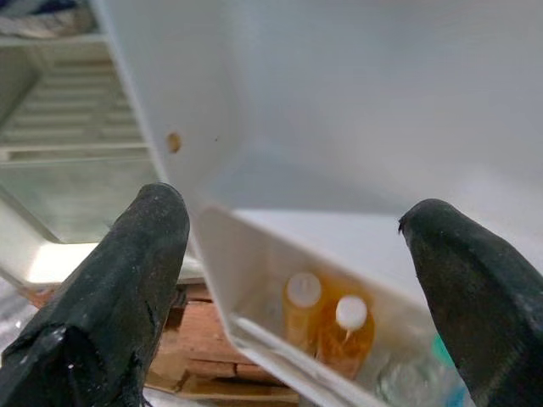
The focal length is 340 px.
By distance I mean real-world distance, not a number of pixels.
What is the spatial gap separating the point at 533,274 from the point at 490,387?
0.024 meters

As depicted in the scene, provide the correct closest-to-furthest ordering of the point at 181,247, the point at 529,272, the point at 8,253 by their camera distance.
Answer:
1. the point at 529,272
2. the point at 181,247
3. the point at 8,253

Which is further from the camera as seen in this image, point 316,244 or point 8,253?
point 8,253

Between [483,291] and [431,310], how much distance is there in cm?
2.4

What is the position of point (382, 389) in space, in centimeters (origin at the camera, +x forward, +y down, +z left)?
(39.7, 22.7, -13.4)

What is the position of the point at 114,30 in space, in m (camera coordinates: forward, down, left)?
(0.156, -0.078, 0.072)

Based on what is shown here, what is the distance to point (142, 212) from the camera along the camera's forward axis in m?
0.079

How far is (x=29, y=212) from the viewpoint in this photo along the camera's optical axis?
60.4 centimetres

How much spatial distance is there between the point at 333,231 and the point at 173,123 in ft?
0.421

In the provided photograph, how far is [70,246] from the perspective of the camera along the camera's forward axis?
686mm

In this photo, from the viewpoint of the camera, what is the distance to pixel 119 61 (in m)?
0.166

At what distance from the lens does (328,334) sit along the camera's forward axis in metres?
0.366

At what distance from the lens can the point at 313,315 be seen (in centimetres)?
37.7

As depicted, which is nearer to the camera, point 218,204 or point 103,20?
point 103,20

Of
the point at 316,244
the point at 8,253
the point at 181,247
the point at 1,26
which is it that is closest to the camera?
the point at 181,247

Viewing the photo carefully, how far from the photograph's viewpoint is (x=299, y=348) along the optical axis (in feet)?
1.361

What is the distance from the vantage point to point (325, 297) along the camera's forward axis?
0.375 metres

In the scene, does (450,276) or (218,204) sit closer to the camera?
(450,276)

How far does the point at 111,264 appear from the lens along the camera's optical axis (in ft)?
0.203

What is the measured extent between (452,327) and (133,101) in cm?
17.9

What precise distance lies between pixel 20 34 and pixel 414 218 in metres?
0.429

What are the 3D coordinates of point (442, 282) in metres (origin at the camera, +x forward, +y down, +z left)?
(0.081, 0.020, -0.042)

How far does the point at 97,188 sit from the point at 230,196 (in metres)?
0.390
